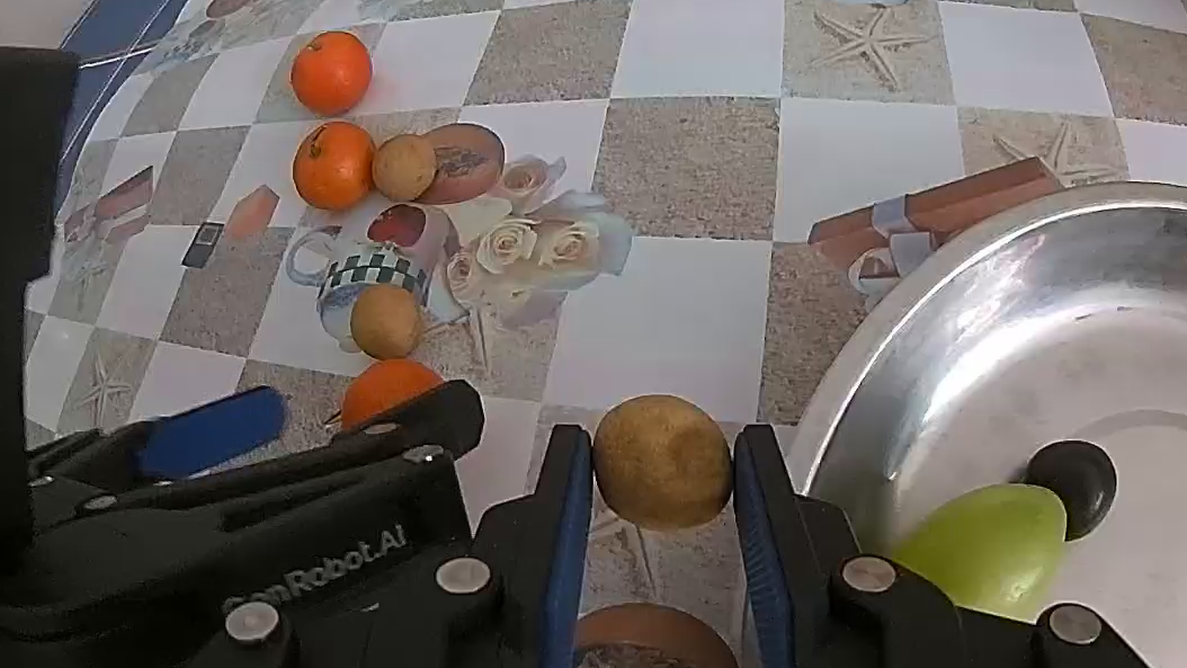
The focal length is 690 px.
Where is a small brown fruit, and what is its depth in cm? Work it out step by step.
Position in the image: (660, 452)
Edges: (663, 395), (663, 530)
Apparent span = 530 - 395 = 135 px
True span: about 2.4 cm
Depth = focal length * true span / apparent span = 690 * 2.4 / 135 = 12.3 cm
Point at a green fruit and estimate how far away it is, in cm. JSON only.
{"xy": [992, 549], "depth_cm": 13.4}
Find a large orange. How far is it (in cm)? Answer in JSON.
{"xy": [335, 152], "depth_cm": 25.0}
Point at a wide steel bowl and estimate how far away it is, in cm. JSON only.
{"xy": [1167, 326], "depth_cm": 17.5}
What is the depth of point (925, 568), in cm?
13.9
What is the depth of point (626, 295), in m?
0.223
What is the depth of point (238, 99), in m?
0.325
